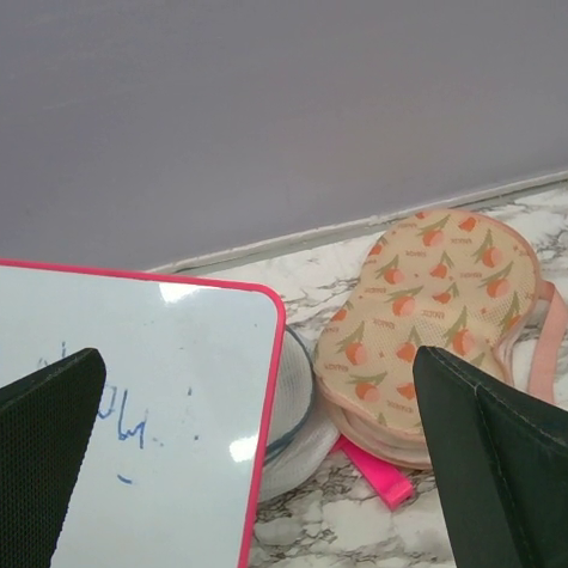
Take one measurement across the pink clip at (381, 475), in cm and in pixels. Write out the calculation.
Physical size ~ 7.3 cm
Edge pixels: (343, 436), (405, 500)
Size in the image = sqrt((405 - 343)**2 + (500 - 436)**2) = 89 px
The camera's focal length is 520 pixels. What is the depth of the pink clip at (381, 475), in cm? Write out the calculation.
Distance from the camera = focal length * physical size / size in the image = 520 * 7.3 / 89 = 42.7 cm
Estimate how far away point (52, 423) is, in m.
0.12
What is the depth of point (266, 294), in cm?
39.4
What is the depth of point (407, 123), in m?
0.61
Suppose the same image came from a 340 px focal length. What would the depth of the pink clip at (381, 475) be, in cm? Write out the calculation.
Distance from the camera = focal length * physical size / size in the image = 340 * 7.3 / 89 = 27.9 cm
